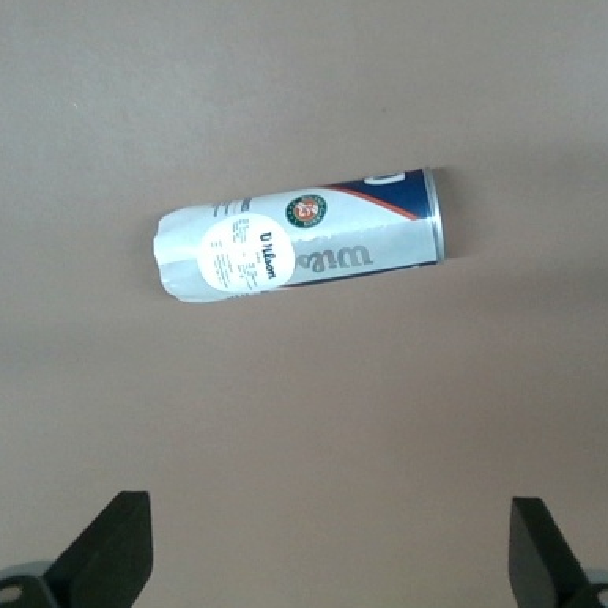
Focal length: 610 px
[request] Width of the blue-and-white label please. (Unit: cm)
[reply] 6.8 cm, roughly.
[request] Can you tell how far the blue-and-white label is from the camera? (Unit: cm)
[reply] The depth is 43.9 cm.
[request] Need the blue-and-white label's length. (Unit: cm)
[reply] around 21.1 cm
